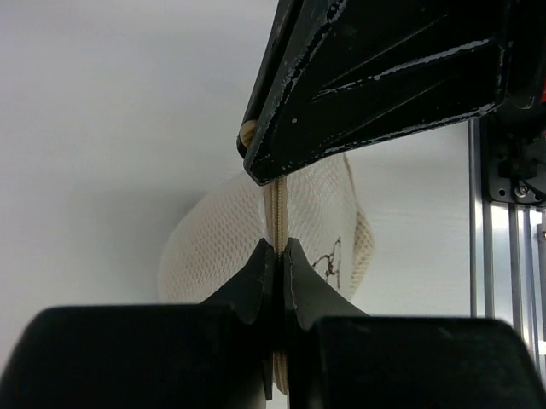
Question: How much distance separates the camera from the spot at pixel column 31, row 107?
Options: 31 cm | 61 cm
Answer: 31 cm

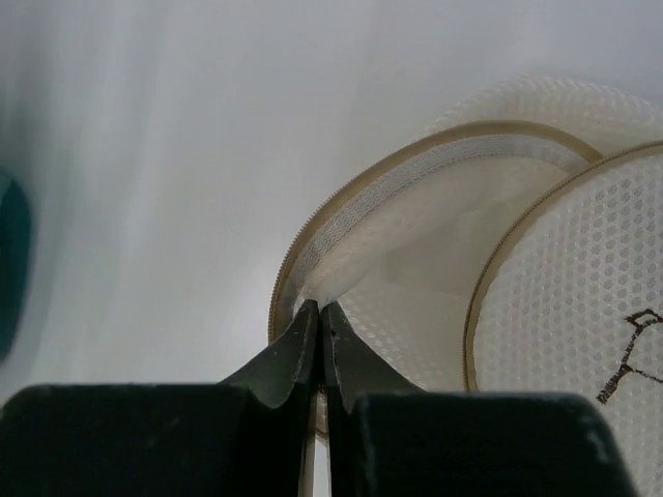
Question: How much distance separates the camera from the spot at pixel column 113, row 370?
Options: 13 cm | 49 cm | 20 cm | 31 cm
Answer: 31 cm

